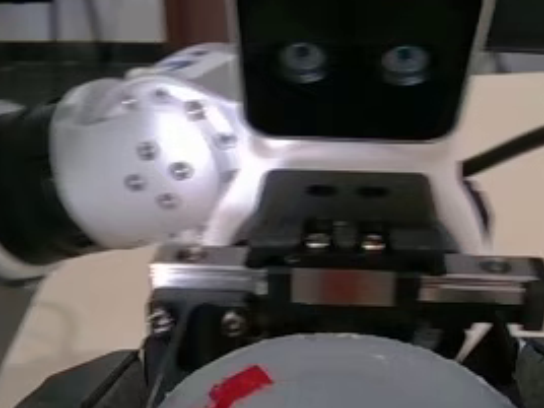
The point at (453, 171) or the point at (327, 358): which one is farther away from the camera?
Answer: It's the point at (453, 171).
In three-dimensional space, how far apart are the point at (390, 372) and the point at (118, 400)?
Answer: About 3.1 cm.
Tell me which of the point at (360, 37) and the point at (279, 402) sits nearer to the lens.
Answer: The point at (279, 402) is in front.
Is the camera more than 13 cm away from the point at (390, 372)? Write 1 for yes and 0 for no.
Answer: 0
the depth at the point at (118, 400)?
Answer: Its depth is about 8.3 cm.
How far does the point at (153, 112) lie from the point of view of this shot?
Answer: Close to 24.8 cm.
